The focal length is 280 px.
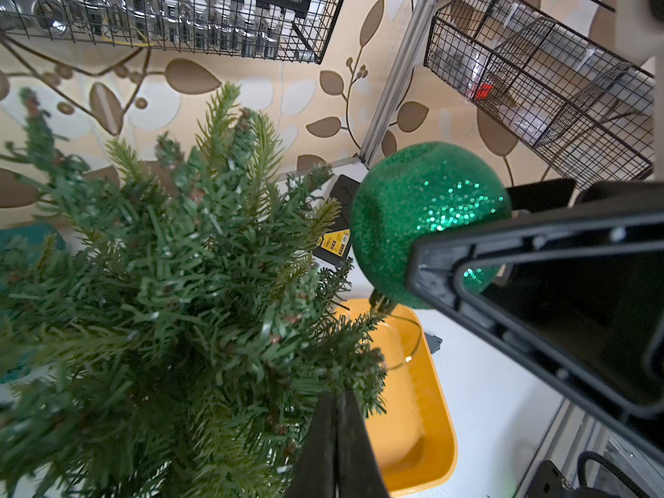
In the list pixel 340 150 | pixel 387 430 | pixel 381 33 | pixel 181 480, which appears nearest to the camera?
pixel 181 480

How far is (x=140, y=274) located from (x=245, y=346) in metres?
0.046

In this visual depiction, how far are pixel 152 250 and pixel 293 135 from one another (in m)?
0.596

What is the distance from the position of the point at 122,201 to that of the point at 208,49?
0.259 meters

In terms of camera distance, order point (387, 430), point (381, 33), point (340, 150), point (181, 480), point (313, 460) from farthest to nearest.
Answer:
point (340, 150) > point (381, 33) > point (387, 430) > point (181, 480) > point (313, 460)

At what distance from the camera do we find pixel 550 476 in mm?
440

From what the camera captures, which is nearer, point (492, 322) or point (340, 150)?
point (492, 322)

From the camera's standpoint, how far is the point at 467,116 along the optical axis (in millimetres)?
605

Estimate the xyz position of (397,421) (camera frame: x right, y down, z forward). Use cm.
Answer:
(10.4, 25.3, 43.4)

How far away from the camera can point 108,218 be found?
9.7 cm

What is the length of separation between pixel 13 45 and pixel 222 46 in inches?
9.63

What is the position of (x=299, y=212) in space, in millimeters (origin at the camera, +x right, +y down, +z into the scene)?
(-15, -16, 130)

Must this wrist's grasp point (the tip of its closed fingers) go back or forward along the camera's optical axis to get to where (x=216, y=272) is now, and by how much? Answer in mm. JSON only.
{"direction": "forward", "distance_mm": 19}

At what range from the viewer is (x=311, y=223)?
0.134m

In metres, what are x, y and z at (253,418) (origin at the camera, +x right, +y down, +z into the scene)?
(-0.041, 0.084, 0.148)

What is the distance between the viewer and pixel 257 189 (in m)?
0.136

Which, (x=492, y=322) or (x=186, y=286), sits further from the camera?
(x=186, y=286)

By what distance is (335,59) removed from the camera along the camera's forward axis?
1.857 feet

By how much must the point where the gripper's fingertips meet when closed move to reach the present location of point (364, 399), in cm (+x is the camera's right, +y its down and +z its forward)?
(1.5, 2.3, 4.9)

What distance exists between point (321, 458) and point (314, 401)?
7.9 centimetres

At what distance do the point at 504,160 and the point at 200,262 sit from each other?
0.653 m

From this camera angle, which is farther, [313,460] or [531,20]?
[531,20]

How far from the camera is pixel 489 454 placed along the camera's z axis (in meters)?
0.445

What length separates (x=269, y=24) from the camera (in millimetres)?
296

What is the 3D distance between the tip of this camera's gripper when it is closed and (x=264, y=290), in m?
0.053

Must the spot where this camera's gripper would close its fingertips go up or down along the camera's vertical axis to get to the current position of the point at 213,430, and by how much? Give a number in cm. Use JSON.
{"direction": "down", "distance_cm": 3.9}

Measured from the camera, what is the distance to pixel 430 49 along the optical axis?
1.528 ft
